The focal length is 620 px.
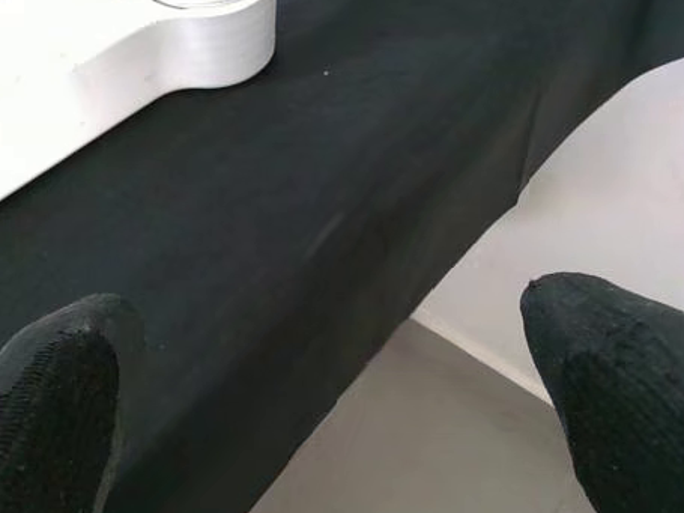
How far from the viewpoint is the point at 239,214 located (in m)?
0.229

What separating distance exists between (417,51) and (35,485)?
0.860 ft

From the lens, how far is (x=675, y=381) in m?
0.070

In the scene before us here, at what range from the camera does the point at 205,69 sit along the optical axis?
245 mm

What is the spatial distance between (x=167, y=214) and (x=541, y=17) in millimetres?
216

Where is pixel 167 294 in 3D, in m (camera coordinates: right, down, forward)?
(-0.059, 0.013, 0.207)

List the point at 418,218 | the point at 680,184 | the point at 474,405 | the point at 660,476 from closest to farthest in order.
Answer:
the point at 660,476 → the point at 418,218 → the point at 680,184 → the point at 474,405

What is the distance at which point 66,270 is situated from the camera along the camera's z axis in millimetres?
207

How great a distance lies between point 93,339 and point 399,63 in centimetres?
23.1

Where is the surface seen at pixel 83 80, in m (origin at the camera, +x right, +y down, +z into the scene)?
(-0.094, -0.064, 0.217)

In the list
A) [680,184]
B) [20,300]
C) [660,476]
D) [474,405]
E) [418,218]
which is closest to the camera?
[660,476]

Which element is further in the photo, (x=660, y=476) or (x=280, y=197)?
(x=280, y=197)

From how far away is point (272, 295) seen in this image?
0.212 metres

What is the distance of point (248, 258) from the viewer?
21.9 cm

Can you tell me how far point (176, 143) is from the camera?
245 mm

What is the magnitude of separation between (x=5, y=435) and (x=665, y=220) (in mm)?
638

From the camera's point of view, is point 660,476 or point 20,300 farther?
point 20,300

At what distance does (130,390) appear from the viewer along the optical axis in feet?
0.294

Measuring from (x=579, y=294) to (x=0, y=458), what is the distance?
0.254 feet

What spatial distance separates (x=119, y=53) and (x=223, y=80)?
4.7 centimetres

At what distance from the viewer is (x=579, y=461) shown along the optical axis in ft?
0.280

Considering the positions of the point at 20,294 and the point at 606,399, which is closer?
the point at 606,399

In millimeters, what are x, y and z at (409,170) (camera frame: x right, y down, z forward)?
(28, -35, 254)
